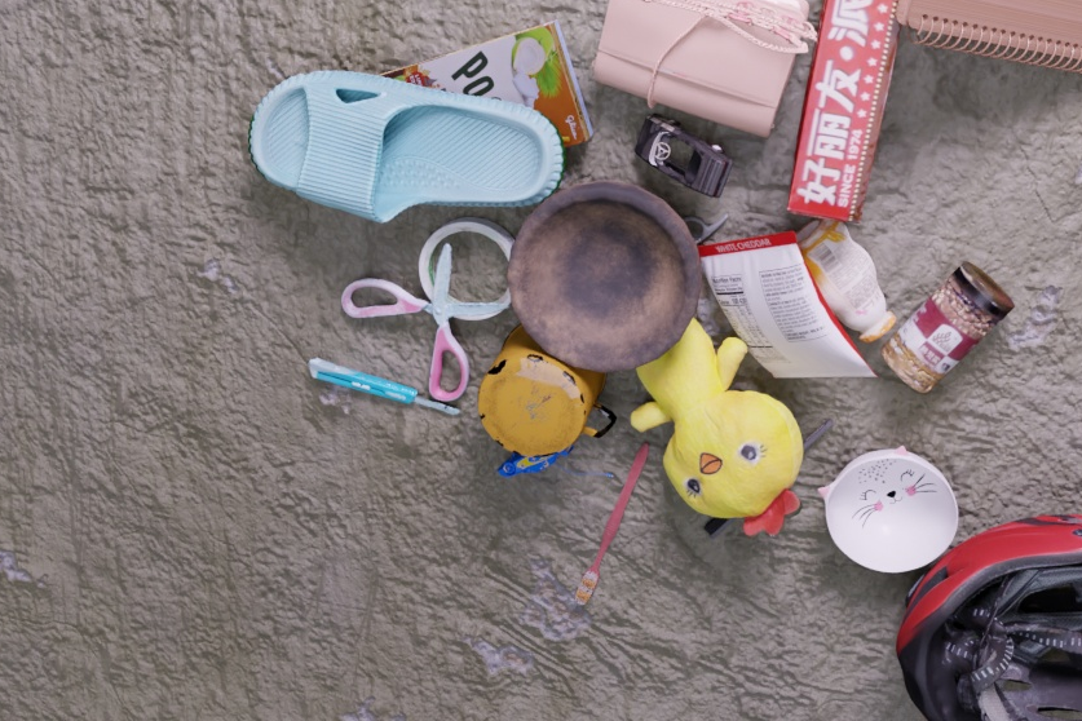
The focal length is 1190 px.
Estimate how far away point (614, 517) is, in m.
1.124
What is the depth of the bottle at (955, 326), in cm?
100.0
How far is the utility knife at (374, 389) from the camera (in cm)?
112.1
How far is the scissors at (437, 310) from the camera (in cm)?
107.8
